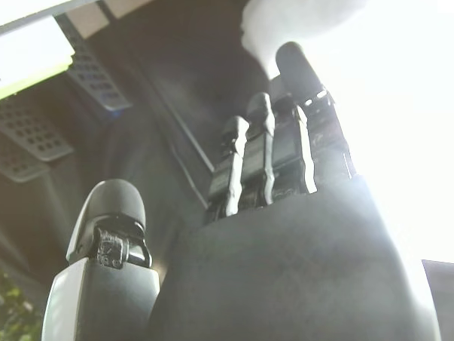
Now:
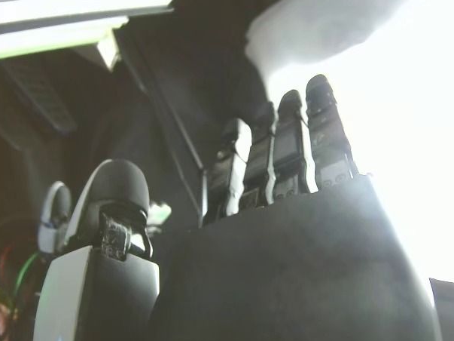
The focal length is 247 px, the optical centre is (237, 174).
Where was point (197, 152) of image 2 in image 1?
[207, 156]
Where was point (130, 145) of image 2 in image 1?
[139, 158]
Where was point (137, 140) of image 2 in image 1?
[145, 153]
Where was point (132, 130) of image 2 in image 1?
[139, 144]
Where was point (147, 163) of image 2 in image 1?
[159, 174]
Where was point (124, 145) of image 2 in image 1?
[134, 159]
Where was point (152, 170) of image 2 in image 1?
[164, 182]
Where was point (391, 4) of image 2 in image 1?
out of view
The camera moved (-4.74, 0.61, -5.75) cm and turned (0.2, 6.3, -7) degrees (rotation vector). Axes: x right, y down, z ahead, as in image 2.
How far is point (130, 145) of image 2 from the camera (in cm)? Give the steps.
Same point in image 1: (139, 158)
Lens distortion: small
With the camera's turn undone = (139, 158) rotated by (-0.2, -6.3, 7) degrees = (109, 144)
Parallax in x = 109 - 130 = -21 px
Pixels from centre = 109 - 237 = -128 px
Depth = (focal length · move right - pixels from centre · move ahead) / parallax = (247 · (-4.74) - (-128) · (-5.75)) / (-21) = (-1170.78 - 736) / (-21) = -1906.78 / (-21) = 90.8 cm
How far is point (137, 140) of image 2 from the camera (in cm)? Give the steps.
Same point in image 1: (145, 153)
Lens distortion: small
With the camera's turn undone = (145, 153) rotated by (-0.2, -6.3, 7) degrees = (116, 140)
Parallax in x = 116 - 137 = -21 px
Pixels from centre = 116 - 237 = -121 px
Depth = (focal length · move right - pixels from centre · move ahead) / parallax = (247 · (-4.74) - (-121) · (-5.75)) / (-21) = (-1170.78 - 695.75) / (-21) = -1866.53 / (-21) = 88.9 cm
